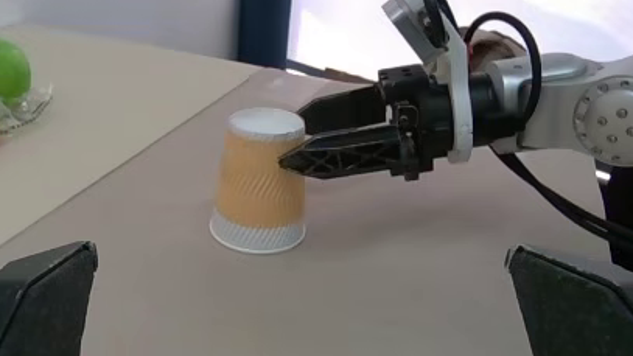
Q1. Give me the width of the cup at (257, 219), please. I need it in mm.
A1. 59

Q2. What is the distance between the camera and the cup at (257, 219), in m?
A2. 0.429

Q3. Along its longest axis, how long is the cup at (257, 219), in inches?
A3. 4.0

